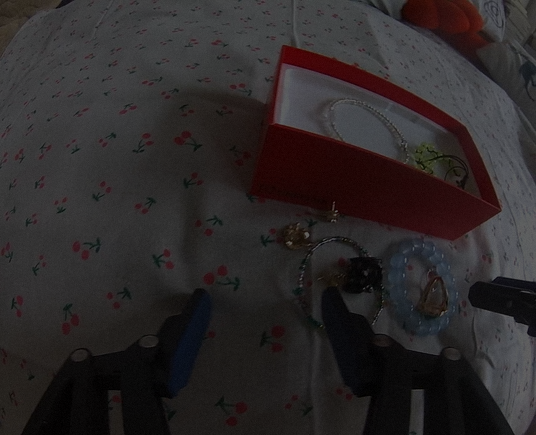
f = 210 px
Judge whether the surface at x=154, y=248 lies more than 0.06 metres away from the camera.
Yes
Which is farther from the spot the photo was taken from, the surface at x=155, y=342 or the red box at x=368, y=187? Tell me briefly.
The red box at x=368, y=187 lies farther out.
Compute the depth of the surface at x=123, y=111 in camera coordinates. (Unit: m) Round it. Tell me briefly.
Roughly 0.15 metres from the viewpoint.
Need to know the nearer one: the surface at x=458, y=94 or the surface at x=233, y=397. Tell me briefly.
That would be the surface at x=233, y=397.
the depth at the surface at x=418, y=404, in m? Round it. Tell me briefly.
I'd estimate 0.10 metres.
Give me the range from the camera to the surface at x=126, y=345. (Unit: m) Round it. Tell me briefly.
Close to 0.10 metres.
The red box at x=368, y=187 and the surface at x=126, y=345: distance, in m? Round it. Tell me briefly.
The distance is about 0.15 metres.
